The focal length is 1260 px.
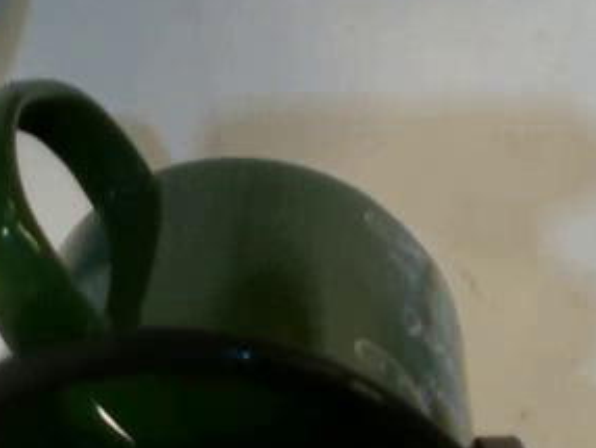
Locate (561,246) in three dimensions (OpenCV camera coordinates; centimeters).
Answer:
(6.5, 0.6, 31.7)

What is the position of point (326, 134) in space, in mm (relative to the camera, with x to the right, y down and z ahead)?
(7, -23, 326)

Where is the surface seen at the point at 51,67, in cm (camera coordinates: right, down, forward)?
(-6.6, -4.2, 34.0)

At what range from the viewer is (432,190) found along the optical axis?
12.68 inches

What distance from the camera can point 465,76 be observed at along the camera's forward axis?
31.6 cm

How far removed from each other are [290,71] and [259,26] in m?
0.014

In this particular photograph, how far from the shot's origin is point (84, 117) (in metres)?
0.193

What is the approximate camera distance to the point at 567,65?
12.21 inches

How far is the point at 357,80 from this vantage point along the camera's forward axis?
1.056 feet

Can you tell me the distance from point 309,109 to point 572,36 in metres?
0.066

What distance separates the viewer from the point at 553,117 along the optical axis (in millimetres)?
313

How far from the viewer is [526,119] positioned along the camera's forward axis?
314 millimetres

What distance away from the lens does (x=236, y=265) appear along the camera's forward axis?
16.4 centimetres

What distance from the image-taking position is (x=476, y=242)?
0.322 meters
